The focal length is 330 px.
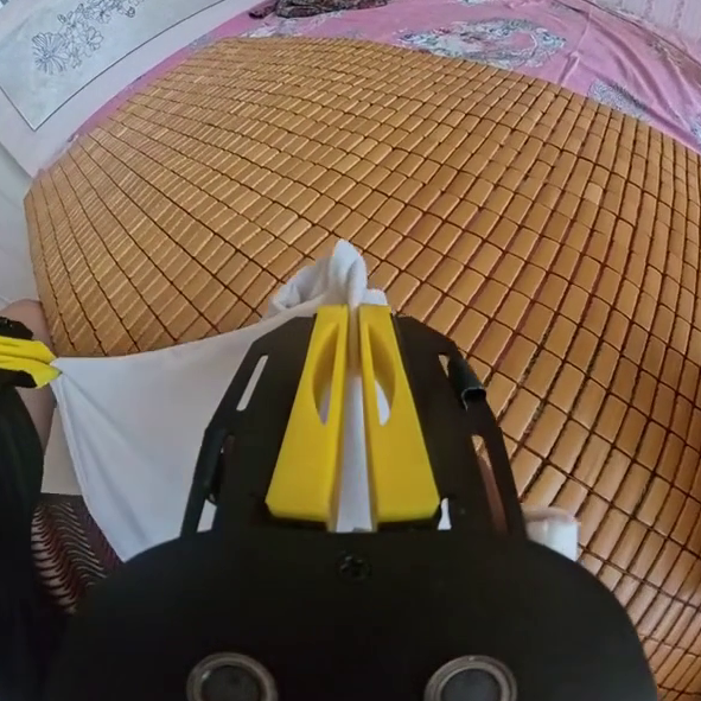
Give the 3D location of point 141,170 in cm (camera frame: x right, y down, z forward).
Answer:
(-34.9, -28.5, 43.5)

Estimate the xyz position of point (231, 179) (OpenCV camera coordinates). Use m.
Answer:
(-0.156, -0.217, 0.379)

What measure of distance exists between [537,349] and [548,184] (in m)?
0.194

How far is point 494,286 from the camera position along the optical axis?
10.39 inches

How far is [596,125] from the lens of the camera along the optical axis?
31.3cm

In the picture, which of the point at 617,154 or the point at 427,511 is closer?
the point at 427,511

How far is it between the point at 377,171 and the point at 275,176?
12.5 centimetres

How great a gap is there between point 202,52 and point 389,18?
21.47 inches

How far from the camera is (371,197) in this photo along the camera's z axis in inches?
12.75

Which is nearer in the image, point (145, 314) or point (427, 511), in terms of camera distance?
point (427, 511)

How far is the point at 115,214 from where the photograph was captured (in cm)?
40.6

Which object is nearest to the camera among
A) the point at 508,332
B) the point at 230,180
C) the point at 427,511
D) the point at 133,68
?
the point at 427,511

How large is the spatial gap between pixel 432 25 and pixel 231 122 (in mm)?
516

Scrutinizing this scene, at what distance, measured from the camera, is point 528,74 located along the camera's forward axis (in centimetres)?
37.6

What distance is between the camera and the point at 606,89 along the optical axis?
34.1 cm

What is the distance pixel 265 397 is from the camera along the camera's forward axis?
0.268ft

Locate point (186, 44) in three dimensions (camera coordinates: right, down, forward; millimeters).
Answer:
(-540, -955, 701)

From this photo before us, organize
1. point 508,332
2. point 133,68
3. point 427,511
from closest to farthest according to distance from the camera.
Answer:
point 427,511 → point 508,332 → point 133,68

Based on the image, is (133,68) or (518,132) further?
(133,68)

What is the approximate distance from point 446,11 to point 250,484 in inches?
39.63

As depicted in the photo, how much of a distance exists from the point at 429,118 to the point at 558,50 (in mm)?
410

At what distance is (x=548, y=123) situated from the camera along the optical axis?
12.65 inches

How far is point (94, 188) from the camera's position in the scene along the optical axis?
462mm
